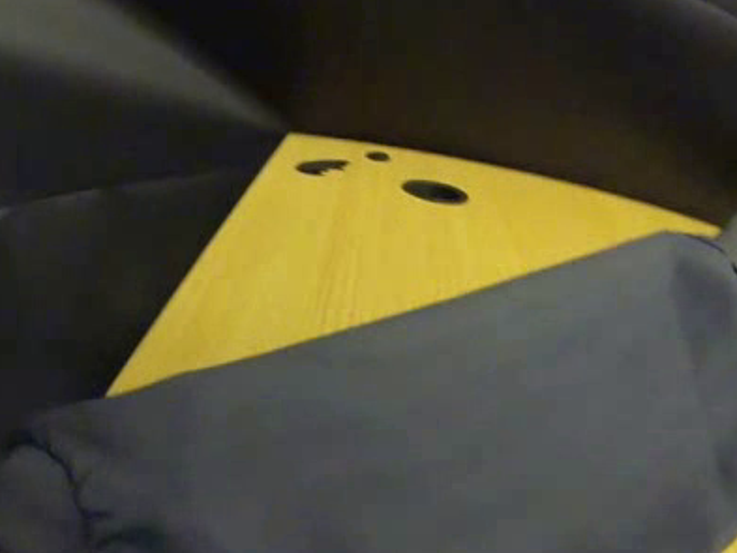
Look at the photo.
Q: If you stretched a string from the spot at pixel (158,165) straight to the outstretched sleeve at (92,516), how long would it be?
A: 42.0 cm
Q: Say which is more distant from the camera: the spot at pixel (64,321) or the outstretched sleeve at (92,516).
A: the spot at pixel (64,321)
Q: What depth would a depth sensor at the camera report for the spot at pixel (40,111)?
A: 41.7 cm
